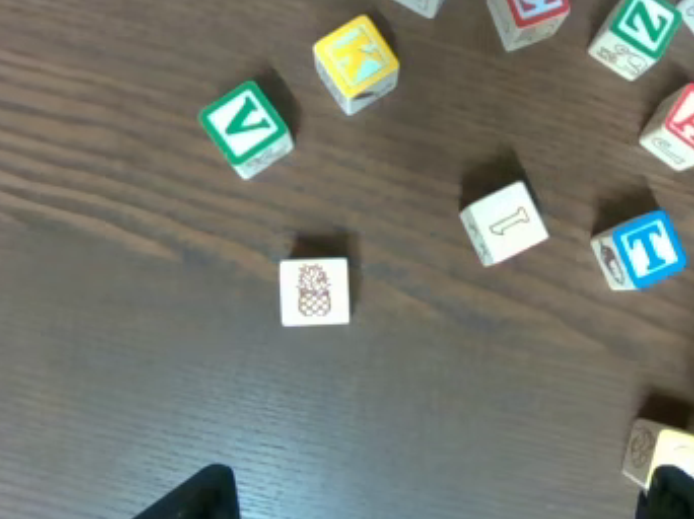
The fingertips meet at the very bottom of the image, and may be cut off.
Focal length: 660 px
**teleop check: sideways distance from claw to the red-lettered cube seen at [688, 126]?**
126 millimeters to the right

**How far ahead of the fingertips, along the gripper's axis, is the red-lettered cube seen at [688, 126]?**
About 253 millimeters

